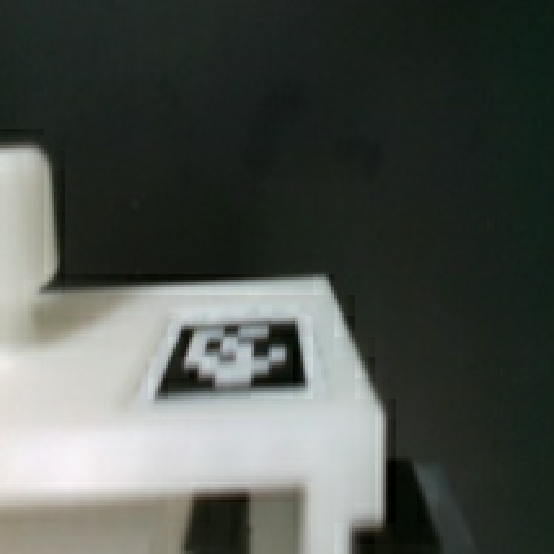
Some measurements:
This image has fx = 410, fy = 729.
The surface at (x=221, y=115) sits 12.6 centimetres from the camera.
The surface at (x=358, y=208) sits 13.2 centimetres from the camera.
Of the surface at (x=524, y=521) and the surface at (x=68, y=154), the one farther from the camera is the surface at (x=524, y=521).
